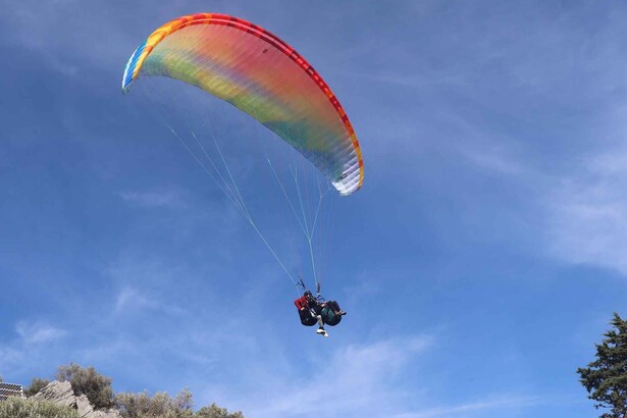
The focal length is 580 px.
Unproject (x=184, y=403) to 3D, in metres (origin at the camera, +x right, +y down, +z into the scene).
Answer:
(-11.19, 16.68, 49.43)

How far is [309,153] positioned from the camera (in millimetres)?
21827

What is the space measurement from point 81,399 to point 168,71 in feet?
112

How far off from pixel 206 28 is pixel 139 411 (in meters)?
37.5

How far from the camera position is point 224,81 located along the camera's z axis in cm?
2065

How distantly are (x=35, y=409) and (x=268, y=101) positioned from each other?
13.5 m

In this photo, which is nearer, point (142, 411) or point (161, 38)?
point (161, 38)

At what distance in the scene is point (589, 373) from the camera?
51973 mm

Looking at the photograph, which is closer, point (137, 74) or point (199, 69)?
point (137, 74)

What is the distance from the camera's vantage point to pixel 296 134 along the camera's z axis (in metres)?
21.6

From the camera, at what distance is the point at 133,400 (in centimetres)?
4832

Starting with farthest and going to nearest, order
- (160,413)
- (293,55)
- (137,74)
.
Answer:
(160,413), (293,55), (137,74)

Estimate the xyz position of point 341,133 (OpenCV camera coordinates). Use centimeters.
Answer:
(98, -278, 2113)

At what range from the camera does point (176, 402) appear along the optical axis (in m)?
49.0

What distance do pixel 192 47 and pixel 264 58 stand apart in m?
2.47

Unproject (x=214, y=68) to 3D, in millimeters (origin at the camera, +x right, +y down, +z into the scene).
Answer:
(-3501, -4956, 20300)

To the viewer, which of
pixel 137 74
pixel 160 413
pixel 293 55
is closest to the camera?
pixel 137 74

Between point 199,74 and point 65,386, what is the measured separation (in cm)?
3358

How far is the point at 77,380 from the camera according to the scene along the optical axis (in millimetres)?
49800

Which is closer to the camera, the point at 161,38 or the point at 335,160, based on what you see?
the point at 161,38

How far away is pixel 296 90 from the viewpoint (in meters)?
20.5

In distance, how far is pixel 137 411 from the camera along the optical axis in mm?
46847

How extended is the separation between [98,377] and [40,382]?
184 inches
